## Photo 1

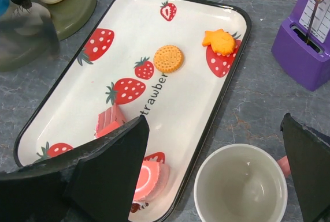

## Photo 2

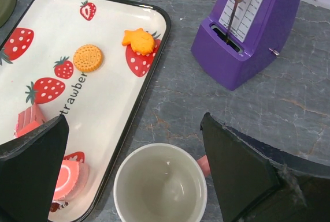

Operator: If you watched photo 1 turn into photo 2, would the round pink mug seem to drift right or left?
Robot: Left.
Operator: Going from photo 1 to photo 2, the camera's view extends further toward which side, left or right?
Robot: Right.
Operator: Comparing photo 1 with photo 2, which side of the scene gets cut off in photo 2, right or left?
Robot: Left.
